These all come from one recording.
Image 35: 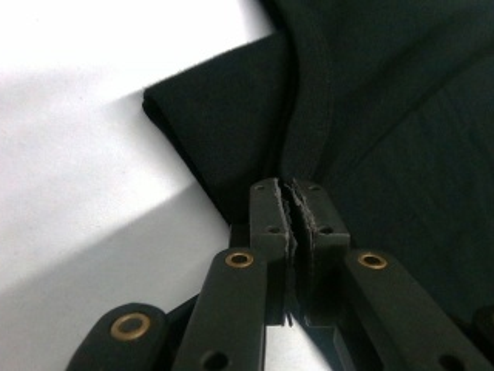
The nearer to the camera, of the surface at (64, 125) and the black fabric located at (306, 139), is the surface at (64, 125).
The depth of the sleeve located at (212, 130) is 11.0cm.
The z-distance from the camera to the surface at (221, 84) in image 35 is 12.2cm.
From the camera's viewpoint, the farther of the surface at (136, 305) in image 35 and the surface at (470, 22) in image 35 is the surface at (470, 22) in image 35.
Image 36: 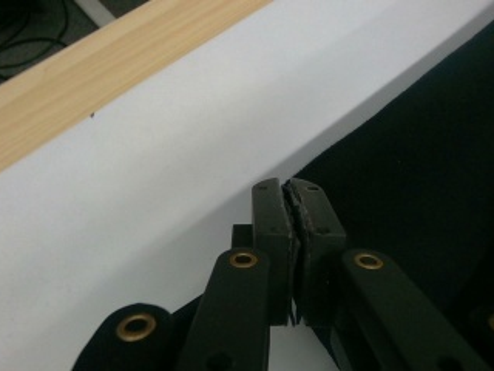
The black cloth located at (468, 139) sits 18.7cm from the camera.
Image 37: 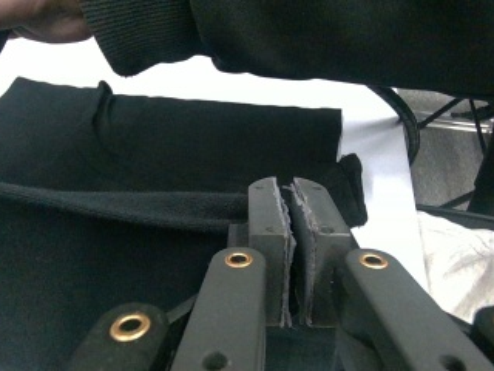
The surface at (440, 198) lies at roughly 102.1cm from the camera.
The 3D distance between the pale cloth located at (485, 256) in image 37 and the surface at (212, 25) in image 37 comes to 29.0cm.
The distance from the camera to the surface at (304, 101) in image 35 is 14.2cm.
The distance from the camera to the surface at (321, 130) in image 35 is 14.2cm.
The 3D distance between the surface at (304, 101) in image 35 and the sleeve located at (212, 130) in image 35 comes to 5.1cm.
